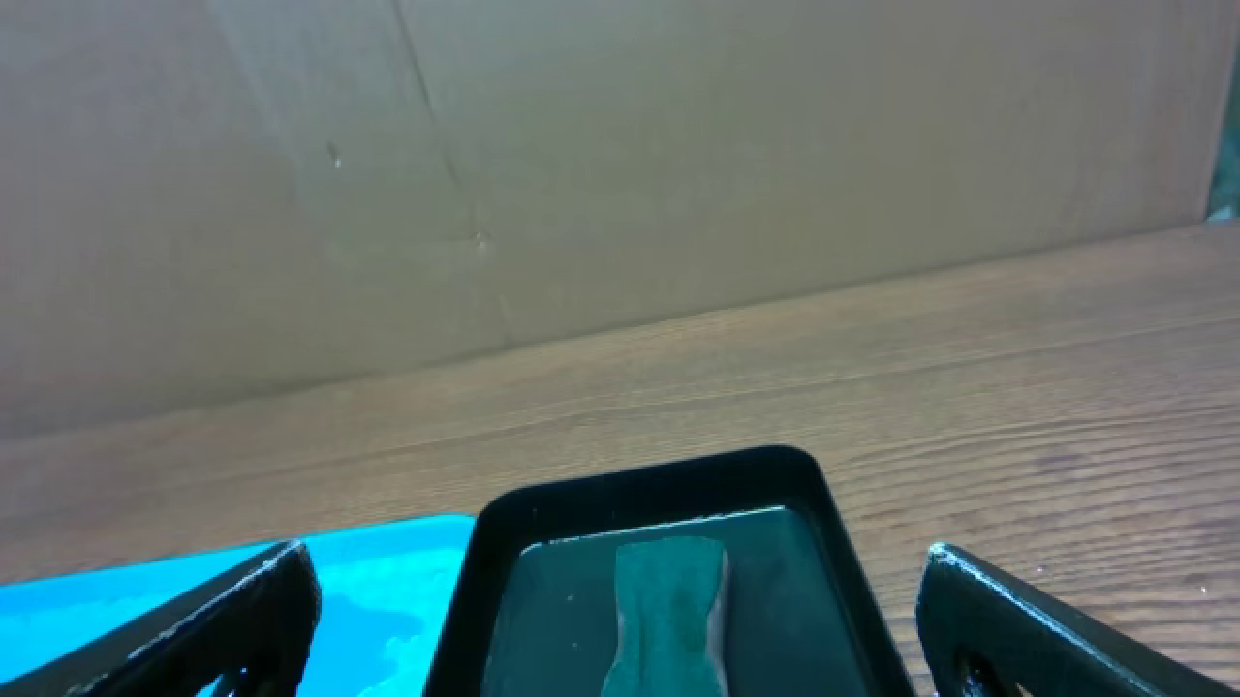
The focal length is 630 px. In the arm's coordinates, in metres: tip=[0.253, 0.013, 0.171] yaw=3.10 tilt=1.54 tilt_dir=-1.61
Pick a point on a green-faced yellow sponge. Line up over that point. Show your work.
Green-faced yellow sponge: at (669, 570)
Going straight down, the gripper lands: below the picture
Offset right in the picture ≈ -0.009 m
Offset up in the picture ≈ 0.155 m
Picture right, in the arm's axes = (cos(yaw), sin(yaw)) = (cos(3.10), sin(3.10)) = (-0.999, 0.042)
Picture up, in the arm's axes = (-sin(yaw), cos(yaw)) = (-0.042, -0.999)
Move = offset right × picture right + offset up × picture up = -0.009 × (-0.999, 0.042) + 0.155 × (-0.042, -0.999) = (0.002, -0.155) m
Goal = tip + move = (0.253, 0.013) + (0.002, -0.155) = (0.255, -0.142) m
Length of the move = √(0.002² + (-0.155)²) = 0.155 m
Already lined up (within 0.02 m)? 0.155 ≥ 0.02, so no
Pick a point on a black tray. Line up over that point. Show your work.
Black tray: at (527, 641)
Going straight down, the gripper lands: below the picture
Offset right in the picture ≈ -0.086 m
Offset up in the picture ≈ 0.145 m
Picture right, in the arm's axes = (cos(yaw), sin(yaw)) = (cos(3.10), sin(3.10)) = (-0.999, 0.042)
Picture up, in the arm's axes = (-sin(yaw), cos(yaw)) = (-0.042, -0.999)
Move = offset right × picture right + offset up × picture up = -0.086 × (-0.999, 0.042) + 0.145 × (-0.042, -0.999) = (0.080, -0.148) m
Goal = tip + move = (0.253, 0.013) + (0.080, -0.148) = (0.333, -0.135) m
Length of the move = √(0.080² + (-0.148)²) = 0.168 m
Already lined up (within 0.02 m)? 0.168 ≥ 0.02, so no
